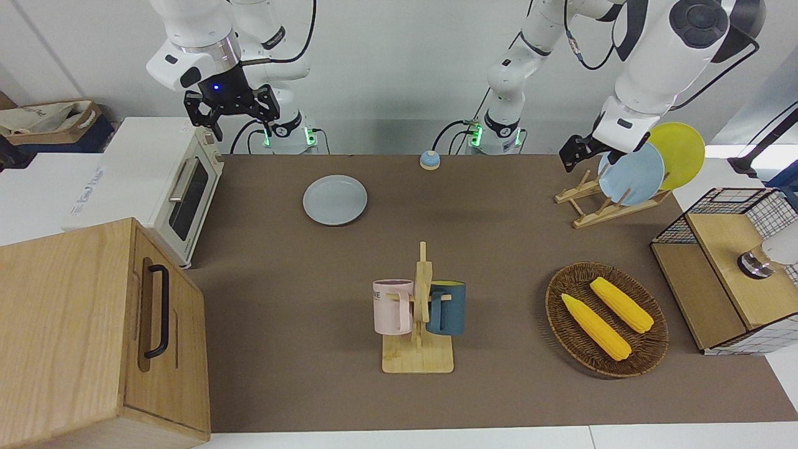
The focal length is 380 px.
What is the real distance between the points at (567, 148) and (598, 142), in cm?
5.3
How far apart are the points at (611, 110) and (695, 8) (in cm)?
15.6
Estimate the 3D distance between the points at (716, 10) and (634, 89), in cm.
11.9
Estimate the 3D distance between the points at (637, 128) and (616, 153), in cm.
19.0
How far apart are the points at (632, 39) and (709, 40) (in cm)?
9.9
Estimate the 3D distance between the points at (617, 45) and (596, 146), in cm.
18.0
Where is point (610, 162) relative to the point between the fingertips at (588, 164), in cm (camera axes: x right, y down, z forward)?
4.2, -0.4, -0.5
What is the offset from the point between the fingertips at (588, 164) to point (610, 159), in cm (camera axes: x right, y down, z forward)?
4.1, -1.0, -0.7
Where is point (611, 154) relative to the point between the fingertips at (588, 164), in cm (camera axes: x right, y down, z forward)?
4.0, -1.8, -1.3
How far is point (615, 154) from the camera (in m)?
0.762
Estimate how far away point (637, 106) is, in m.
0.568
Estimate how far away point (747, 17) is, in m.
0.514
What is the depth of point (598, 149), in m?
0.702
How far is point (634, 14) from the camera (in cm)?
54.0
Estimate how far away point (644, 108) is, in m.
0.566
